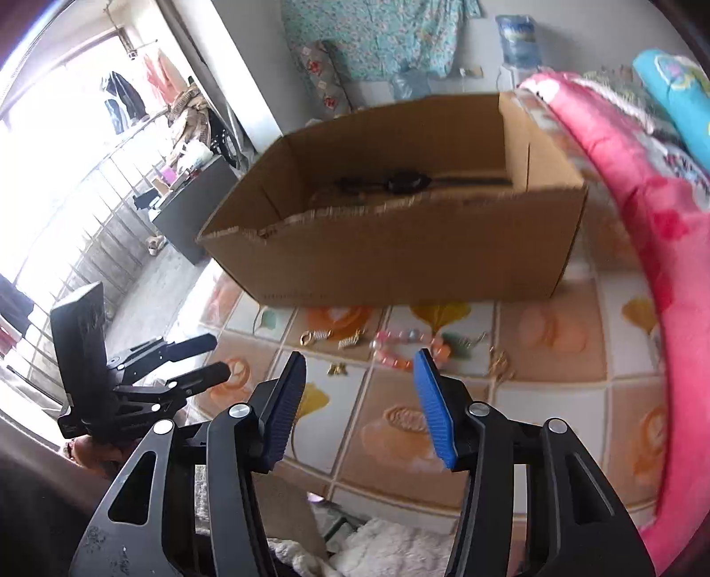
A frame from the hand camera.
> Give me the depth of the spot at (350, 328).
In this image, the depth of the spot at (350, 328) is roughly 209 mm.
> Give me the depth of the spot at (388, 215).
In this image, the depth of the spot at (388, 215) is roughly 132 mm.
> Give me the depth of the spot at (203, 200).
In this image, the depth of the spot at (203, 200) is roughly 1282 mm.
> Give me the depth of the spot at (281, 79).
In this image, the depth of the spot at (281, 79) is roughly 1367 mm.
